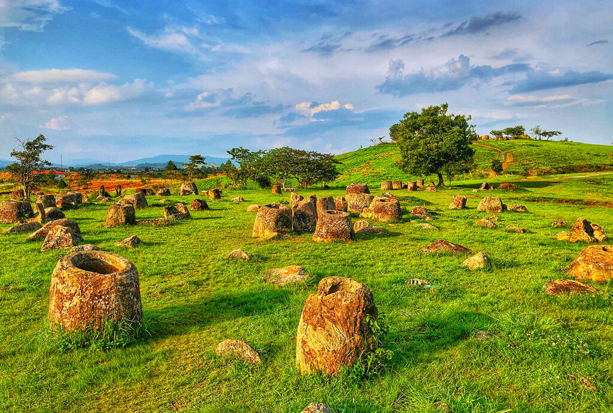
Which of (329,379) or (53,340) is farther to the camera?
(53,340)

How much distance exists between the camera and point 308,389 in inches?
186

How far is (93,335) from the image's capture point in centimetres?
613

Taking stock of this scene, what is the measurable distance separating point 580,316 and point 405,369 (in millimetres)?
4191

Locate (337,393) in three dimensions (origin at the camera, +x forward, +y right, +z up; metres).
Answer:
(4.56, 0.42, -2.57)

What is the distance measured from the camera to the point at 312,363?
196 inches

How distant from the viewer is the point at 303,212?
16.5m

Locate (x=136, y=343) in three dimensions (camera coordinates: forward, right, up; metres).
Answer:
(6.26, -3.21, -2.58)

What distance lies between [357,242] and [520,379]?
9.55 metres

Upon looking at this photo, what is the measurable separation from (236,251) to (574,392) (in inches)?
382

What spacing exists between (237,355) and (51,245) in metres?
11.5

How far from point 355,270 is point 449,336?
4.25 meters

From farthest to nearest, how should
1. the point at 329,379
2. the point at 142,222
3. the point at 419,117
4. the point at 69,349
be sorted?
the point at 419,117
the point at 142,222
the point at 69,349
the point at 329,379

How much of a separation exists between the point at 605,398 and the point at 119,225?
789 inches

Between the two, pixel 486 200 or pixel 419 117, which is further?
pixel 419 117

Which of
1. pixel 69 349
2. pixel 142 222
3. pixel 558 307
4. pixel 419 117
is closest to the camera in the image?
pixel 69 349

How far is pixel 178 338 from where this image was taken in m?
6.48

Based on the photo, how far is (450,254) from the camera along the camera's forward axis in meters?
11.5

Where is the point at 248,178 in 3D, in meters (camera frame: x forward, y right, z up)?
(54.84, -9.64, 4.60)

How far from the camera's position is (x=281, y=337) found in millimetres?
6215

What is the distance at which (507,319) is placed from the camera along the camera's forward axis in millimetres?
6410

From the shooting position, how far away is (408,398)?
446 cm

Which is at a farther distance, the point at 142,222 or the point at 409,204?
the point at 409,204
